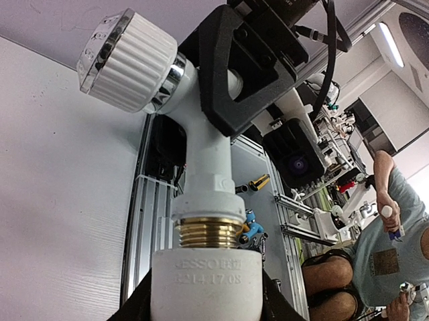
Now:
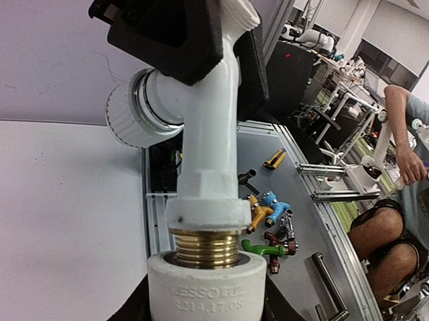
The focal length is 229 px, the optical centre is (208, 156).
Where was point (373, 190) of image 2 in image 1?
[332, 239]
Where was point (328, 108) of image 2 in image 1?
hidden
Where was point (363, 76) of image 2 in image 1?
[349, 133]
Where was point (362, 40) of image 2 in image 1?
[359, 99]
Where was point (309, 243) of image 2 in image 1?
[270, 268]
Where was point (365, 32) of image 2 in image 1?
[364, 93]
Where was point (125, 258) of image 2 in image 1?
[103, 235]
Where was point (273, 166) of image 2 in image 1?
[257, 187]
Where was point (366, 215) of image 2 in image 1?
[319, 258]
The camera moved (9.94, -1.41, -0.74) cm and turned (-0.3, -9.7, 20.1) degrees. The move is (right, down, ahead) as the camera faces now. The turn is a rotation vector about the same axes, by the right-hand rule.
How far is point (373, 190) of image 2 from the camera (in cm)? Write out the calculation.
Match in image 1: (332, 239)
Lens distortion: too large to triangulate
Depth by eye ~ 75.2 cm
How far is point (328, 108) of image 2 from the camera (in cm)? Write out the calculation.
Match in image 1: hidden, so can't triangulate
Depth by eye ~ 191.6 cm
